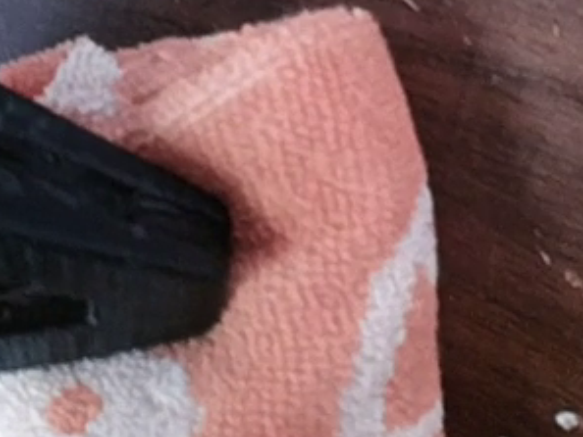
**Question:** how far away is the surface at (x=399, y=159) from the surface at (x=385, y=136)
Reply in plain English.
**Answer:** That's roughly 3 millimetres.

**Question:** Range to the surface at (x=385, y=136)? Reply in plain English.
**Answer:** It's 74 millimetres away.

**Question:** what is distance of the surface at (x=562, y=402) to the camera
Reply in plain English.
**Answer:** 89 millimetres.

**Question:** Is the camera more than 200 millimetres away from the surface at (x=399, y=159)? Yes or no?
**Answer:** No

